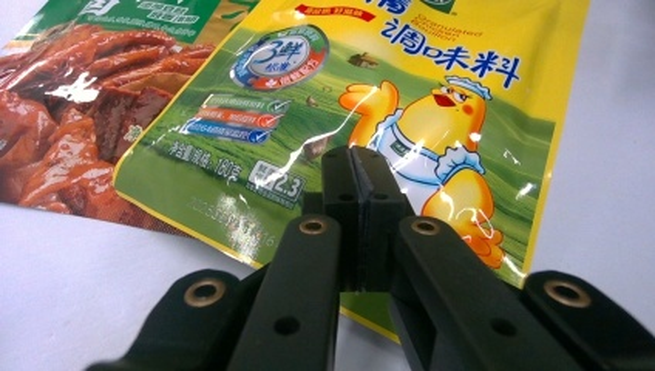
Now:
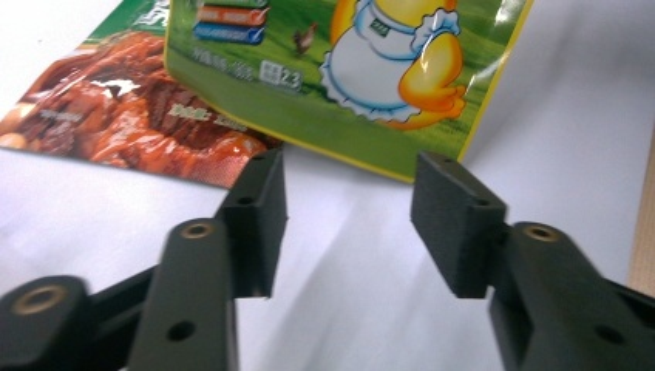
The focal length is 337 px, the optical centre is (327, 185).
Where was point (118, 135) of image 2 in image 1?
[56, 168]
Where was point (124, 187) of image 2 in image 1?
[65, 242]
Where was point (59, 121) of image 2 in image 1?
out of view
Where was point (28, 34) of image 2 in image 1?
out of view
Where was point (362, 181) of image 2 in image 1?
hidden
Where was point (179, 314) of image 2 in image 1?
on the gripper
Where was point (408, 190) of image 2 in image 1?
hidden
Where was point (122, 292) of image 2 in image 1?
on the gripper
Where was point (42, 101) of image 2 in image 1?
out of view
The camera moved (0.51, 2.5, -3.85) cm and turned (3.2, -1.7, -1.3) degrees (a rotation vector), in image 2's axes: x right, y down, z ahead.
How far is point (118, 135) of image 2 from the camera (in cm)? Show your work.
Same point in image 1: (56, 168)
Lens distortion: small
With the camera's turn undone = (56, 168) rotated by (-3.2, 1.7, 1.3) degrees = (73, 181)
Disparity in y = 181 - 135 = 46 px
Pixels from centre = 181 - 185 = -4 px
Depth = (focal length * move down - pixels from centre * move ahead) / disparity = (337 * 2.5 - (-4) * (-3.85)) / 46 = (842.5 - 15.4) / 46 = 827.1 / 46 = 18.0 cm
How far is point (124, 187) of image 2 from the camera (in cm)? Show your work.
Same point in image 1: (65, 242)
Lens distortion: small
With the camera's turn undone = (65, 242) rotated by (-3.2, 1.7, 1.3) degrees = (77, 254)
Disparity in y = 254 - 187 = 67 px
Pixels from centre = 254 - 185 = 69 px
Depth = (focal length * move down - pixels from centre * move ahead) / disparity = (337 * 2.5 - 69 * (-3.85)) / 67 = (842.5 - (-265.65)) / 67 = 1108.15 / 67 = 16.5 cm
